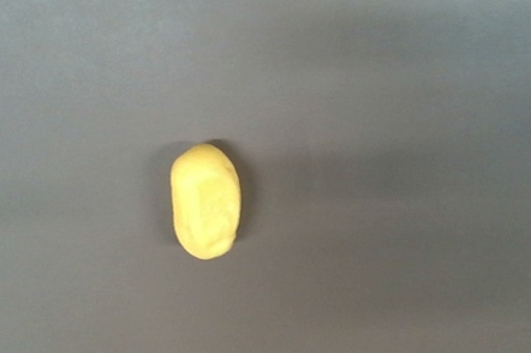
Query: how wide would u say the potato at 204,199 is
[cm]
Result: About 5.2 cm across.
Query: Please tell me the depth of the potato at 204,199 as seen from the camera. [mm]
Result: Its depth is about 338 mm.
